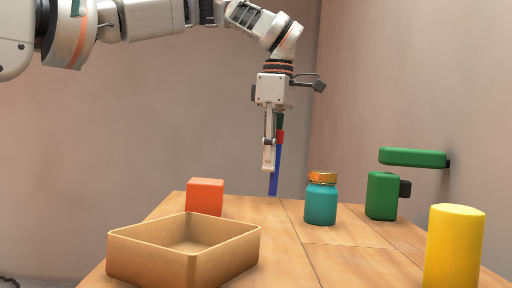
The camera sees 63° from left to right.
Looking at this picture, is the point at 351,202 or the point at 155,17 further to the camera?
the point at 351,202

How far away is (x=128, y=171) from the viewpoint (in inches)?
95.57

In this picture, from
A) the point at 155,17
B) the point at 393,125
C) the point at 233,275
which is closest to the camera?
the point at 233,275

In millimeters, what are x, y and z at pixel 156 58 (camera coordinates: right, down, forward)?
(-569, -489, 2398)

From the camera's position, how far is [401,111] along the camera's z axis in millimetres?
1056

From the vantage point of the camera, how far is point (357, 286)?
0.45m

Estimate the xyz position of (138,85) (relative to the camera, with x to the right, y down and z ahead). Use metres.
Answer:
(-0.673, -0.335, 2.403)

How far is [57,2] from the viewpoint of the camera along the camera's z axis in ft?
2.68

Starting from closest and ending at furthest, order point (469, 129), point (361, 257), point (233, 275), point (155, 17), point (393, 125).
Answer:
point (233, 275) < point (361, 257) < point (469, 129) < point (155, 17) < point (393, 125)

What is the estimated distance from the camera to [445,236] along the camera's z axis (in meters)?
0.43

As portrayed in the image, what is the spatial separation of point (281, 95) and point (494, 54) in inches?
14.41

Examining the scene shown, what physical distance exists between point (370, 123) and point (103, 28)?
813mm

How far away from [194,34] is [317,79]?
1.70 m

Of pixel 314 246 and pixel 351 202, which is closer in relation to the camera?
pixel 314 246

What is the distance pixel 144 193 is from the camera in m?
2.44

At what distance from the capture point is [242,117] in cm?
243.1

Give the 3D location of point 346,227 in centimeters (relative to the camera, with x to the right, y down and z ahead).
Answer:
(15.4, 14.2, 71.3)

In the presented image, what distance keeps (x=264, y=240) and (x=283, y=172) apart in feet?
6.13

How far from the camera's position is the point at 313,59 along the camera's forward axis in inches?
95.48

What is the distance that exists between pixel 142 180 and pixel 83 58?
1.62 meters

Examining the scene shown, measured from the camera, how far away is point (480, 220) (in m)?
0.42

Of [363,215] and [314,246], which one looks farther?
[363,215]

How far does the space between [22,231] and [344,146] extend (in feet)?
6.37
